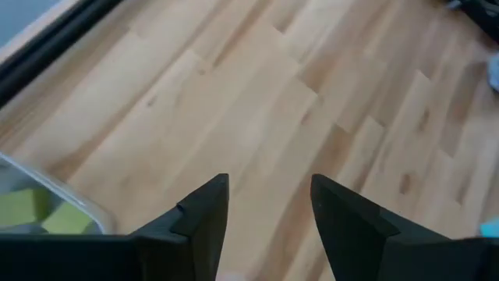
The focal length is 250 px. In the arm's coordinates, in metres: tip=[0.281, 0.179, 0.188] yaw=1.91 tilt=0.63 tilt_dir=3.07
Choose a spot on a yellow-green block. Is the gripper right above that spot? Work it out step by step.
Yellow-green block: at (25, 204)
Spot straight below the gripper: (213, 195)
Offset right in the image ≈ -0.170 m
Offset up in the image ≈ -0.009 m
Image right, in the arm's axes = (cos(yaw), sin(yaw)) = (cos(1.91), sin(1.91)) = (-0.333, 0.943)
Image up, in the arm's axes = (-sin(yaw), cos(yaw)) = (-0.943, -0.333)
Move = offset right * image right + offset up * image up = -0.170 * (-0.333, 0.943) + (-0.009) * (-0.943, -0.333) = (0.065, -0.157) m
Goal = tip + move = (0.281, 0.179) + (0.065, -0.157) = (0.346, 0.022) m
Distance to move = sqrt(0.065^2 + (-0.157)^2) = 0.170 m
Lined up (within 0.02 m)? 0.170 >= 0.02, so no
